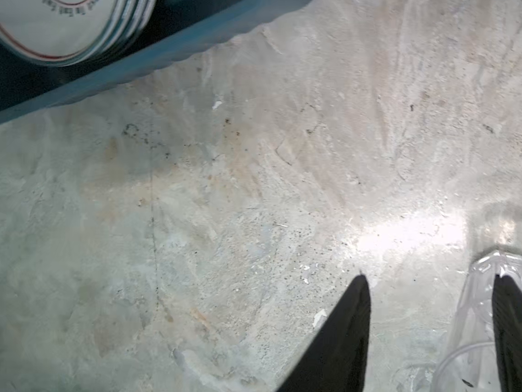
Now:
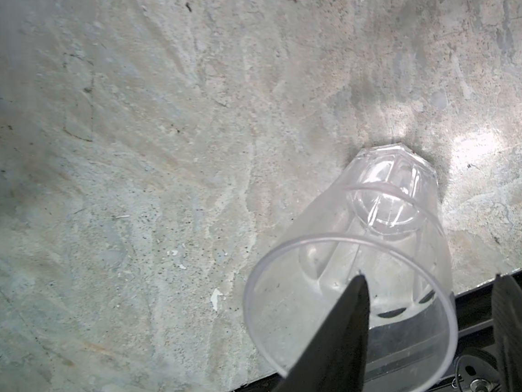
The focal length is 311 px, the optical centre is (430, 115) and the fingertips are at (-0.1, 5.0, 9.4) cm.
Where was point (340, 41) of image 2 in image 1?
[513, 170]
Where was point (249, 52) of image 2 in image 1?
[441, 151]
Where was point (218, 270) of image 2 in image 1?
[333, 296]
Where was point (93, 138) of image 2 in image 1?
[294, 163]
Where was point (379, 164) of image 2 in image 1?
[506, 267]
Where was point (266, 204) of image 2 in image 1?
[399, 260]
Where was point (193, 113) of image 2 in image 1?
[378, 175]
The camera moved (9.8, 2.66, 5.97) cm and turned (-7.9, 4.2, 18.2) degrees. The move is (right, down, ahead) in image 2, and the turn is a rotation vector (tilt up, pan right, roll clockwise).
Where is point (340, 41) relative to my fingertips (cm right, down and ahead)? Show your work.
In image 1: (513, 170)
Lens distortion: small
Without the rotation = (513, 170) rotated by (7.9, -4.2, -18.2) degrees = (495, 102)
Parallax in x = 495 − 340 = 155 px
Pixels from centre = 495 − 430 = 65 px
Depth = (focal length × move right − pixels from centre × move ahead) ÷ parallax = (311 × 9.8 − 65 × 5.97) ÷ 155 = (3047.8 − 388.05) ÷ 155 = 2659.75 ÷ 155 = 17.2 cm
Right of the camera ≈ -5.0 cm
Down from the camera ≈ -3.9 cm
From the fingertips = (right, down, depth) − fingertips = (-5.0, -3.9, 17.2) − (-0.1, 5.0, 9.4) = (-4.9, -8.9, 7.8) cm
Would the fingertips close on that exact spot? no
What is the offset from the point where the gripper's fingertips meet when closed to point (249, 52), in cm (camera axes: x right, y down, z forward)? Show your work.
In image 1: (441, 151)
Lens distortion: small
Without the rotation = (441, 151) rotated by (7.9, -4.2, -18.2) degrees = (422, 107)
Parallax in x = 422 − 249 = 173 px
Pixels from centre = 422 − 430 = -8 px
Depth = (focal length × move right − pixels from centre × move ahead) ÷ parallax = (311 × 9.8 − (-8) × 5.97) ÷ 173 = (3047.8 − (-47.76)) ÷ 173 = 3095.56 ÷ 173 = 17.9 cm
Right of the camera ≈ -10.5 cm
Down from the camera ≈ -3.4 cm
From the fingertips = (right, down, depth) − fingertips = (-10.5, -3.4, 17.9) − (-0.1, 5.0, 9.4) = (-10.4, -8.4, 8.5) cm
Would the fingertips close on that exact spot? no
